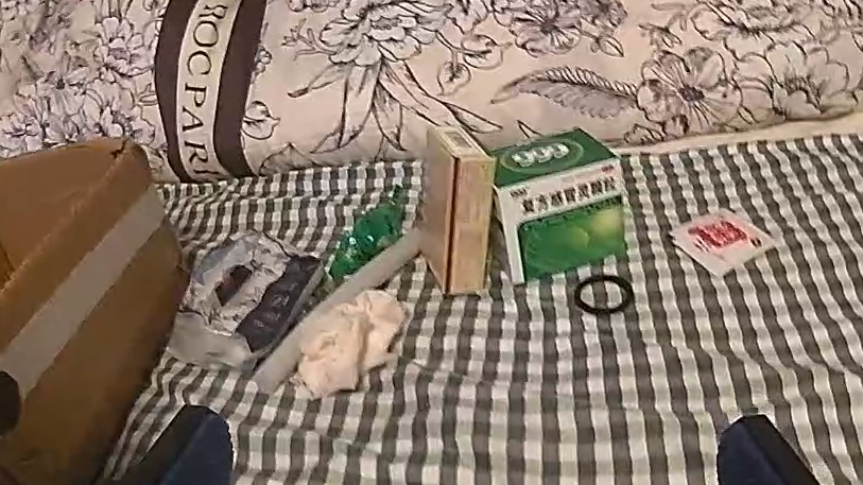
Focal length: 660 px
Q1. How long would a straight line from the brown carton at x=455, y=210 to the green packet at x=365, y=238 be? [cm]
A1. Approximately 9.9 cm.

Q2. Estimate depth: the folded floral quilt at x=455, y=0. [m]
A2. Its depth is about 0.629 m.

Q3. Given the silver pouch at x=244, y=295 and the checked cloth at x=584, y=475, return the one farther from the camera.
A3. The silver pouch is further away.

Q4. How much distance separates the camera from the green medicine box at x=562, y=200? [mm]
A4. 444 mm from the camera.

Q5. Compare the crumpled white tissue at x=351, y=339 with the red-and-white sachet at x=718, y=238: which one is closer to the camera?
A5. That would be the crumpled white tissue.

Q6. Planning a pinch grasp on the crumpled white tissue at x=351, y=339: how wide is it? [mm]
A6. 49 mm

